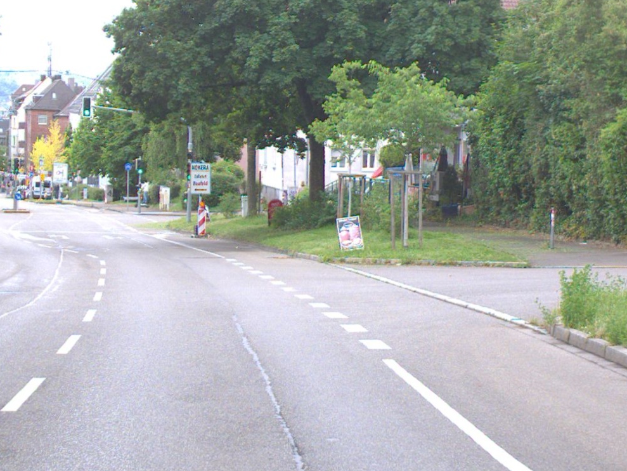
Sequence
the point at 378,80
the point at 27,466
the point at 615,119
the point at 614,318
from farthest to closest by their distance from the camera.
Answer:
the point at 378,80 → the point at 615,119 → the point at 614,318 → the point at 27,466

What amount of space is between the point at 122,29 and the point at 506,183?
14484mm

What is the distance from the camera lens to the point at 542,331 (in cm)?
2505

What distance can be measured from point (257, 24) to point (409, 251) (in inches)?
833

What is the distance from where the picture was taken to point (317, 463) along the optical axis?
12.8 meters

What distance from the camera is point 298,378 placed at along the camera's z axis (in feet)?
63.2

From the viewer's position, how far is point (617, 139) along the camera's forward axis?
52.8 m

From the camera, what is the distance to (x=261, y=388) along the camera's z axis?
18010 mm

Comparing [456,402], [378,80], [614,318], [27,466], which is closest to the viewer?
[27,466]

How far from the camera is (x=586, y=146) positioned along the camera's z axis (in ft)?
185

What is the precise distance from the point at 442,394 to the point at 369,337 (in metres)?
7.06

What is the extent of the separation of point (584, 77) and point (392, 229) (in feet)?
23.3

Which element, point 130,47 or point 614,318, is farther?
point 130,47

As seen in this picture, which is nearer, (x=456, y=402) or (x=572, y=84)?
(x=456, y=402)

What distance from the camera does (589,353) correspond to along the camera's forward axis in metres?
21.7

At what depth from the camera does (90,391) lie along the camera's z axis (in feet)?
58.0

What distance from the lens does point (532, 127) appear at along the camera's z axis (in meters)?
62.9

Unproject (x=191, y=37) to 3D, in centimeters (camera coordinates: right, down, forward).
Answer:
(-399, -646, 7111)

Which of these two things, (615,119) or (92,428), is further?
(615,119)

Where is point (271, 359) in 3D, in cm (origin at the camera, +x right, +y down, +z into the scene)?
(-41, 121, 2127)

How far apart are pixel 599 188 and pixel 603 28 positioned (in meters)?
5.03

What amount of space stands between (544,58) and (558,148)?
2687mm

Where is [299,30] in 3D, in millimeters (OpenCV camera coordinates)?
(-447, -6415, 68613)
